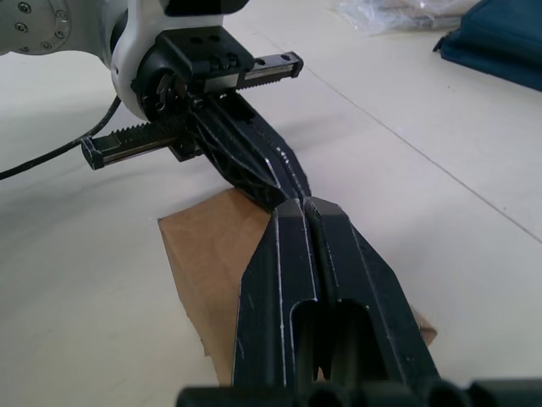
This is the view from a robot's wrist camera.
Query: what depth is the spot at pixel (229,130) at
I need it in cm. Just the number.
Result: 14.4
Query: What is the Euclidean distance between the spot at pixel (277,156) and the spot at pixel (450,64), in cm? Just the number.
Result: 39.3
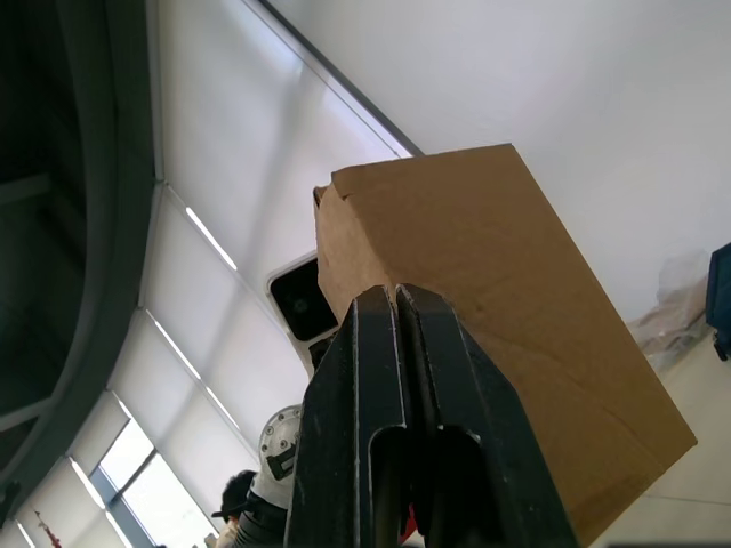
Query: what depth is the spot at pixel (578,363) at
I need it in cm. Just the number.
Result: 11.0
Query: What is the Euclidean distance between the spot at pixel (569,260) and the spot at pixel (578,363), in cm? Just the number.
Result: 3.3
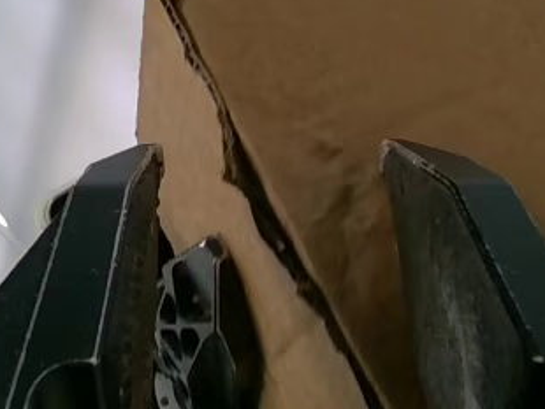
Query: what depth is the spot at pixel (305,215) at
I need it in cm. Just the number.
Result: 10.5
Query: What is the Euclidean distance between the spot at pixel (72,192) and the spot at pixel (2,364), in cm? Just the number.
Result: 2.3
